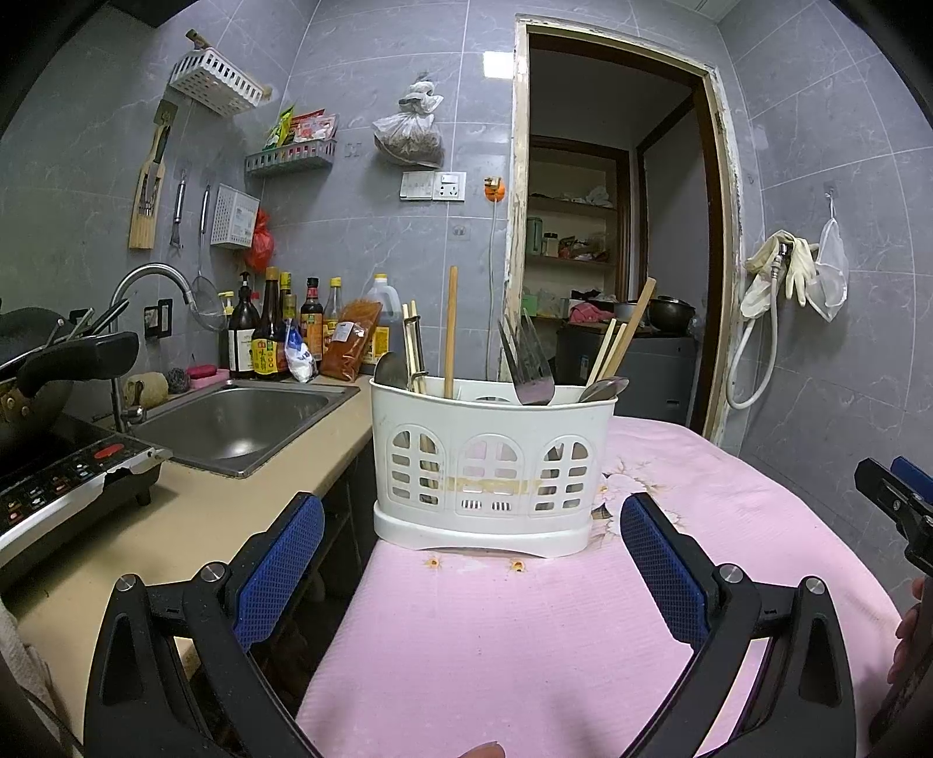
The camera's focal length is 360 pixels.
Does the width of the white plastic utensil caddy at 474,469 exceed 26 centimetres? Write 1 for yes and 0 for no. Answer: 0
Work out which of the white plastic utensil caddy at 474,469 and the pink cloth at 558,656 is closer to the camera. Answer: the pink cloth
